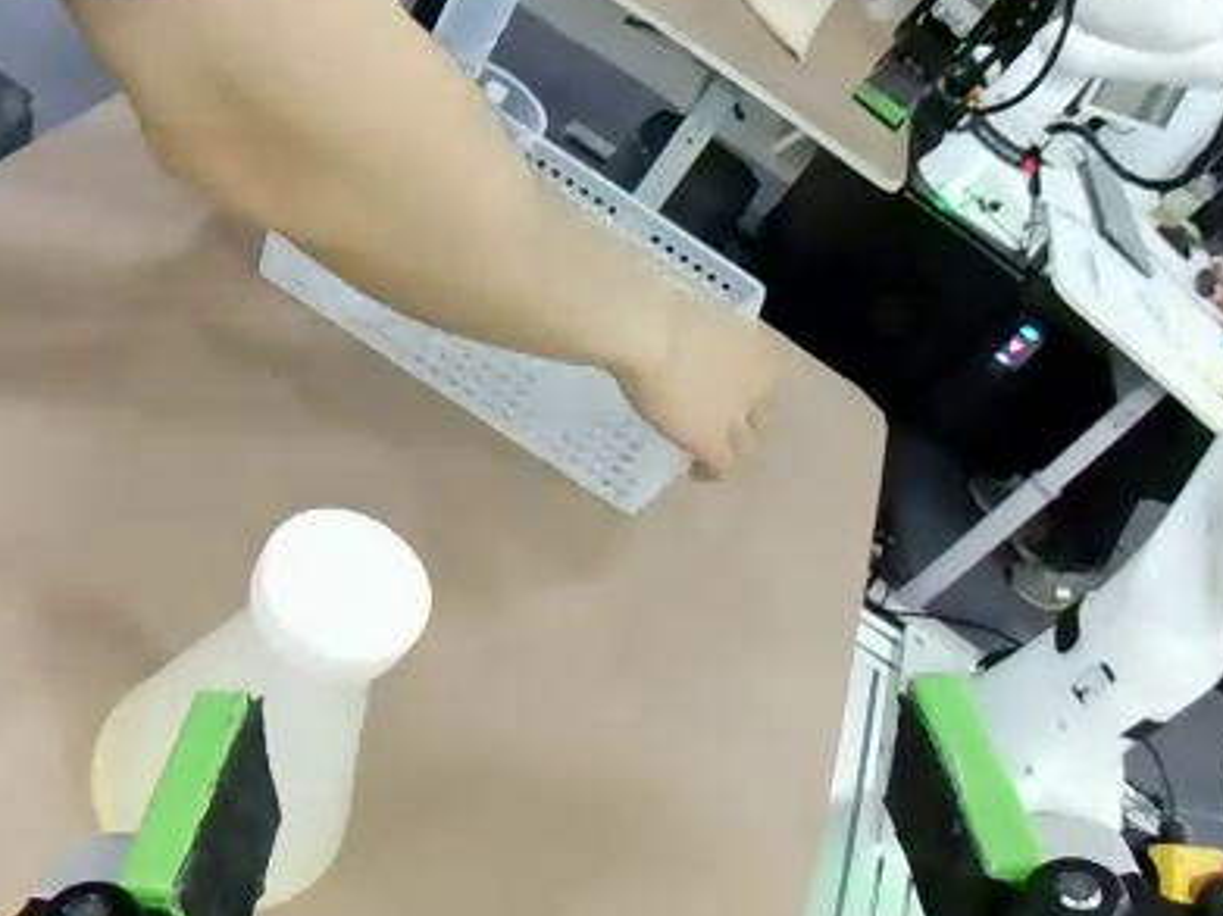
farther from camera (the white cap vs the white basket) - the white basket
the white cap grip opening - 5 centimetres
